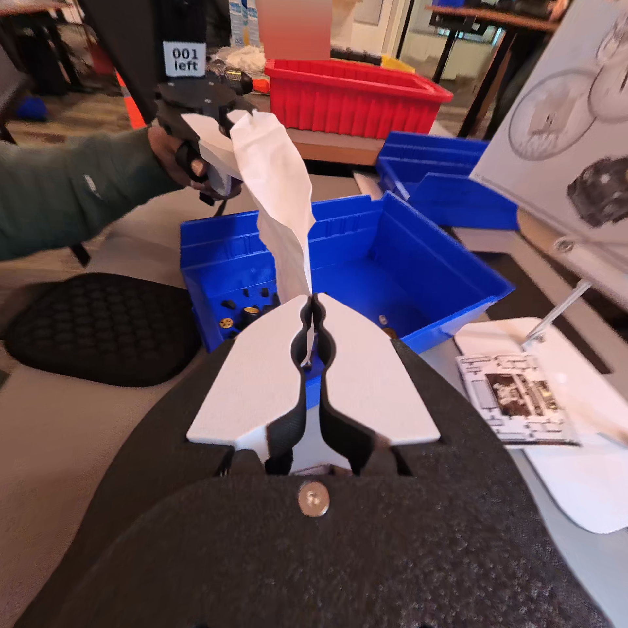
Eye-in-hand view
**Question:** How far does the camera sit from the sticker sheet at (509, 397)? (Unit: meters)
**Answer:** around 0.289 meters

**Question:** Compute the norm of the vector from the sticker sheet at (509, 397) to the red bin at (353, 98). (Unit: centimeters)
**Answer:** around 65.4 centimeters

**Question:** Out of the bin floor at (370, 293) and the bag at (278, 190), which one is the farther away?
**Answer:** the bin floor

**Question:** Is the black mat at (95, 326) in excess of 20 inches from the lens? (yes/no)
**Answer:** no

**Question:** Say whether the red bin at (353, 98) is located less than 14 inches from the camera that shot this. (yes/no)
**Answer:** no

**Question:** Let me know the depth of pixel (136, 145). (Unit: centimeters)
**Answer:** around 29.3 centimeters

